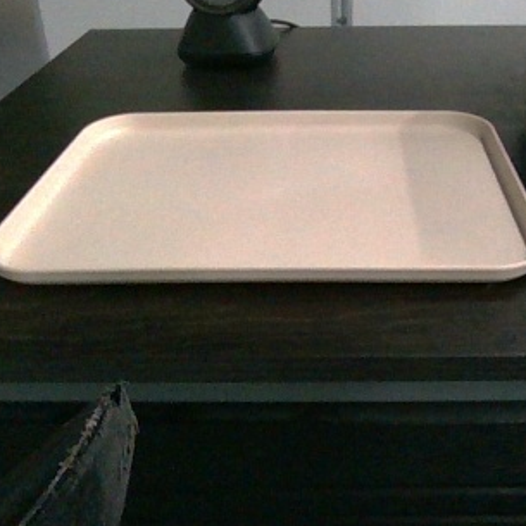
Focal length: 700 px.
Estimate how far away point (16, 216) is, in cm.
40.4
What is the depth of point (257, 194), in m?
0.45
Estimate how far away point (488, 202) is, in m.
0.43
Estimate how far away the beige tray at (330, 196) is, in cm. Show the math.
Physical span: about 30.5 cm
Endpoints: (24, 198), (524, 195)
Span in the image = sqrt((524 - 24)^2 + (198 - 195)^2) = 500 px
Depth = focal length * physical span / span in the image = 700 * 30.5 / 500 = 42.7 cm
